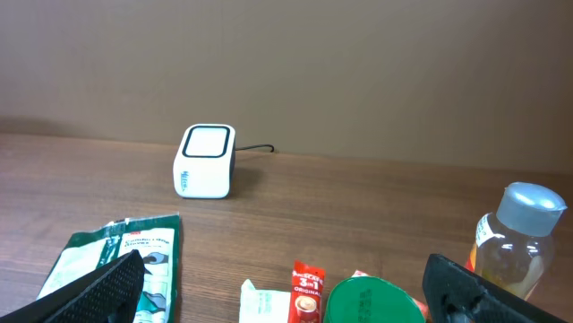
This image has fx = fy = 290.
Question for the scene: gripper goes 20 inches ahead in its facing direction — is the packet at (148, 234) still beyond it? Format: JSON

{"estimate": false}

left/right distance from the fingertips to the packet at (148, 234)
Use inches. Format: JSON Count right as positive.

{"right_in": -6.7}

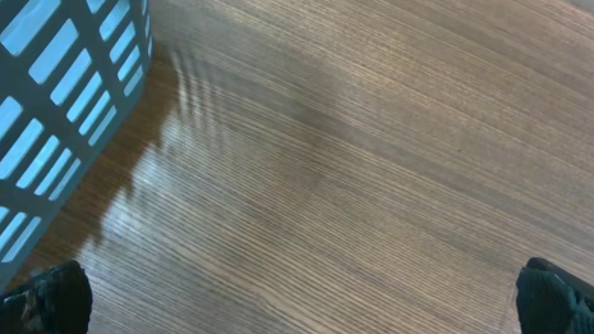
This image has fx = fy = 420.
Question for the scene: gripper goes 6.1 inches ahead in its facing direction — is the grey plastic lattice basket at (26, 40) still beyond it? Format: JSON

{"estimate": false}

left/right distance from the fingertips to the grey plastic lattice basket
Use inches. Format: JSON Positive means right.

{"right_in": -3.9}

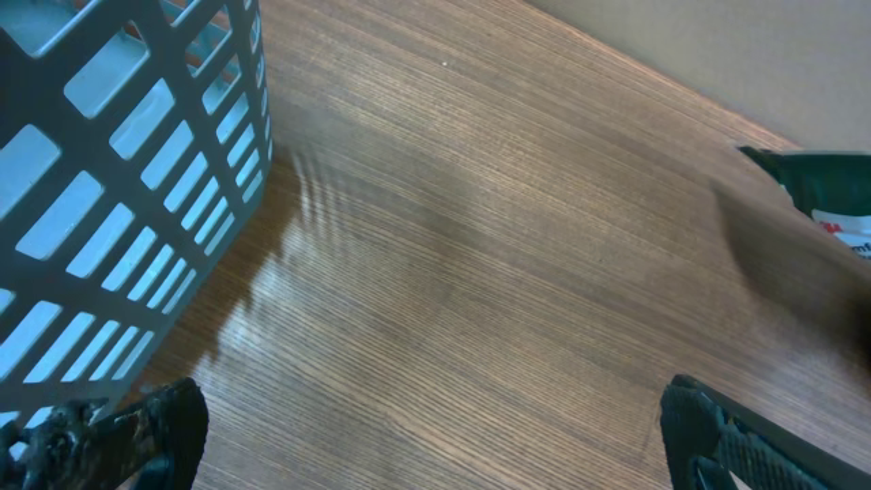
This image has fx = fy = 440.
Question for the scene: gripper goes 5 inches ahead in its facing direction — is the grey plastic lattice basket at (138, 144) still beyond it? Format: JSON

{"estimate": false}

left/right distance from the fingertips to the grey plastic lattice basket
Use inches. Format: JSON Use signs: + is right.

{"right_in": -3.9}

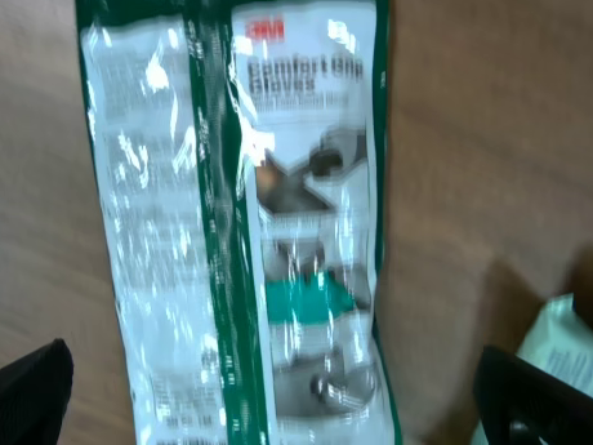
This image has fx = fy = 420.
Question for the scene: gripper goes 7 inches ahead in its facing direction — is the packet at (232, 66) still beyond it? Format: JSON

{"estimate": false}

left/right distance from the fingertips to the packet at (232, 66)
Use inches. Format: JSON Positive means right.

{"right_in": -0.7}

